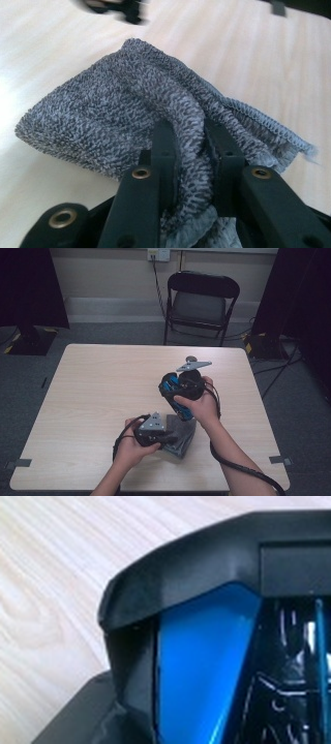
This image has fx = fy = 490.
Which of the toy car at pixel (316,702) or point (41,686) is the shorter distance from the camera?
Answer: toy car at pixel (316,702)
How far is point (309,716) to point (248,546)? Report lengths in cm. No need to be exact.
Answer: 3
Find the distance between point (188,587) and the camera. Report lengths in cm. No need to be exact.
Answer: 8
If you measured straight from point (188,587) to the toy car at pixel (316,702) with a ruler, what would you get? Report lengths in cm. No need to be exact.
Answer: 3
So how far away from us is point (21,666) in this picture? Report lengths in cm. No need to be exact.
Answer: 32
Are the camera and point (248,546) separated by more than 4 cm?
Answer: Yes
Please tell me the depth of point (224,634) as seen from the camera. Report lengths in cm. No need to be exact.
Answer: 8
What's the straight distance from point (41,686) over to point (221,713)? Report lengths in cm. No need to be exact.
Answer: 25
